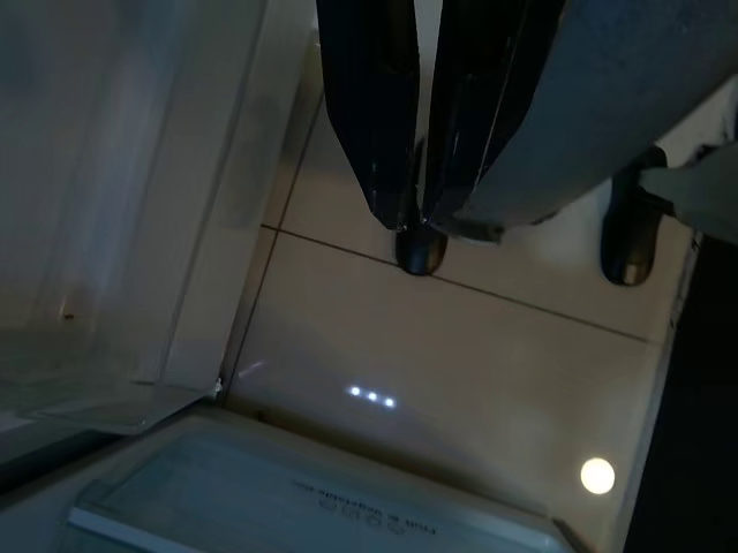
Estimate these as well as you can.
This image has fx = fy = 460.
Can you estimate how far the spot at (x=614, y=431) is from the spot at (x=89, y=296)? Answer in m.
approx. 0.632 m

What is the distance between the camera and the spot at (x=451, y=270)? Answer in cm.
approx. 63.3 cm

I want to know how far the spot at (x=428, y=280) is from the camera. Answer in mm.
approx. 632 mm

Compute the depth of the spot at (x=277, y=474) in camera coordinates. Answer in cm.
approx. 48.8 cm

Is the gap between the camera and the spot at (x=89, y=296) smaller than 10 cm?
no

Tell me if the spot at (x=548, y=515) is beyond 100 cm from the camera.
no

